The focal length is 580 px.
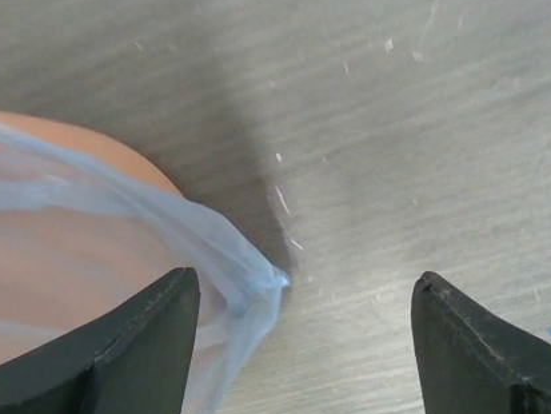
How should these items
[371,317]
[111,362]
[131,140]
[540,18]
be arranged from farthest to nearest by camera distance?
[131,140], [371,317], [540,18], [111,362]

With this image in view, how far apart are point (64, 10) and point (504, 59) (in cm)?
26.1

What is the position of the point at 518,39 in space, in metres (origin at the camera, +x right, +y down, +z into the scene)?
(0.127, -0.087, 0.293)

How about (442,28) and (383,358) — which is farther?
(383,358)

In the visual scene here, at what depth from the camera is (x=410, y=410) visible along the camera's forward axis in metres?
0.327

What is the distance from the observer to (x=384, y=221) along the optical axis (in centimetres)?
32.1

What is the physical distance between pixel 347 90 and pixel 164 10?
11.9 centimetres

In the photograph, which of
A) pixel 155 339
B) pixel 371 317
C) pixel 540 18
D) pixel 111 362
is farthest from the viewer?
pixel 371 317

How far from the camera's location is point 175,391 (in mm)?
128

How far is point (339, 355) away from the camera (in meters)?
0.336

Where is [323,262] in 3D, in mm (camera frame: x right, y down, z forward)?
(28, 32, 333)

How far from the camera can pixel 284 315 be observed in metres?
0.342

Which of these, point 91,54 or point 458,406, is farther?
point 91,54

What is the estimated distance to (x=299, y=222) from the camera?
0.334 m

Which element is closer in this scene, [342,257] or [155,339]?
[155,339]

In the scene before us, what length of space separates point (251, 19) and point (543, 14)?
0.157 meters

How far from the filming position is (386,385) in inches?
12.98

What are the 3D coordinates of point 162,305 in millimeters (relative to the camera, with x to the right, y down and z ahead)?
(-23, 20, 118)

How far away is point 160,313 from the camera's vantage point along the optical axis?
11.6 cm

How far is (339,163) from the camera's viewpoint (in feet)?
1.065

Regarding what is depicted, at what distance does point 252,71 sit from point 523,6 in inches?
5.88

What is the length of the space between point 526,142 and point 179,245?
7.32 inches

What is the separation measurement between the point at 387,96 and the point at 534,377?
9.96 inches
